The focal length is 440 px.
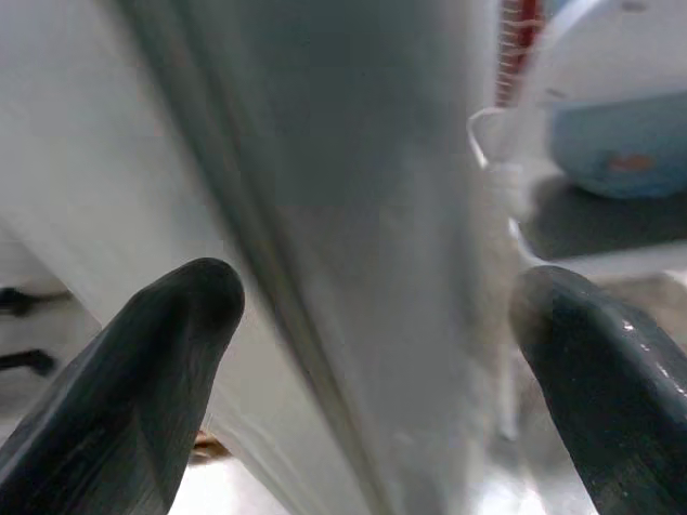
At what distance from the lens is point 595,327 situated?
7.1 cm

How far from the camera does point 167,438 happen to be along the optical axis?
69 mm

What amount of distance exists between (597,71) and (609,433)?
41.5cm

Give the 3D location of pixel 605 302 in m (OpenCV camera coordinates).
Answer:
(0.044, 0.008, 0.073)

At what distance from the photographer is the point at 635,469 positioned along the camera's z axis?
0.201 ft

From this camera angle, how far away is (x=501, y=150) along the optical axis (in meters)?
0.504

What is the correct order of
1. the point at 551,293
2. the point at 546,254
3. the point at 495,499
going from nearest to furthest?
the point at 551,293, the point at 546,254, the point at 495,499

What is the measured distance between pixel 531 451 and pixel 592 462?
79.7cm

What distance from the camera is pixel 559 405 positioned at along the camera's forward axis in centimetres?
8.1

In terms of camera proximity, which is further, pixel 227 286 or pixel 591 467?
pixel 227 286

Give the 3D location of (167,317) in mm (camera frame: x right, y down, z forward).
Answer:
(-28, 10, 71)

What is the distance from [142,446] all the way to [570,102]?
1.584 ft

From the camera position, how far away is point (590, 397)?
7.1 cm

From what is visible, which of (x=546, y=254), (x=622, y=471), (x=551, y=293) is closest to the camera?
(x=622, y=471)

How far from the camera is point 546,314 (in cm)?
8.5

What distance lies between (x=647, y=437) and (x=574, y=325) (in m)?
0.021

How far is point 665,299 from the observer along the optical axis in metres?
0.892

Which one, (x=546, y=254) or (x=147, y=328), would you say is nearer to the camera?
(x=147, y=328)

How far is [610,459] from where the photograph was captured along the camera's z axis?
0.066 metres

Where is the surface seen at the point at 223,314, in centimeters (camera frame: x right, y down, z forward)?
(-2.4, 1.2, 8.9)

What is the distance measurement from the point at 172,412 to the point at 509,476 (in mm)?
807

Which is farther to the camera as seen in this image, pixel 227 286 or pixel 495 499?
pixel 495 499
